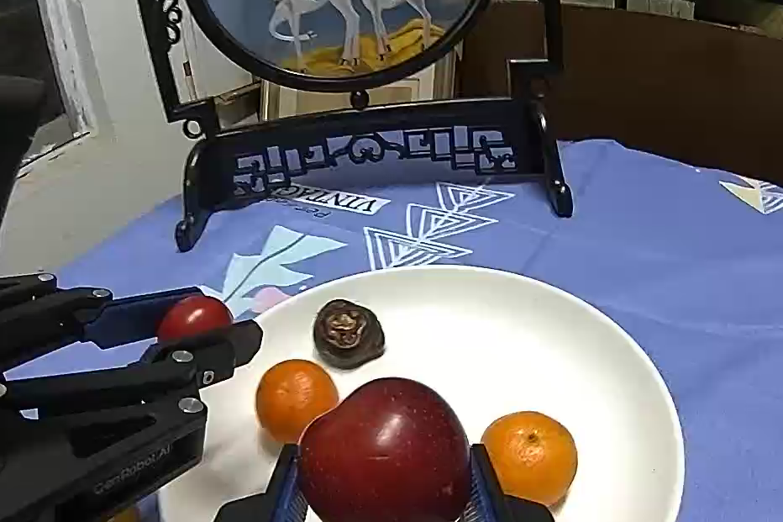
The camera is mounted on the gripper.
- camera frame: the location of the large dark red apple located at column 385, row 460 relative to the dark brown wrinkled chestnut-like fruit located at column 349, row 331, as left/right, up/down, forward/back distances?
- Right: 22 mm, then down: 24 mm, then back: 204 mm.
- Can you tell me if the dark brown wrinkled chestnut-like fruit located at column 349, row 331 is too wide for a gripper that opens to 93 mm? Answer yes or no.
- No.
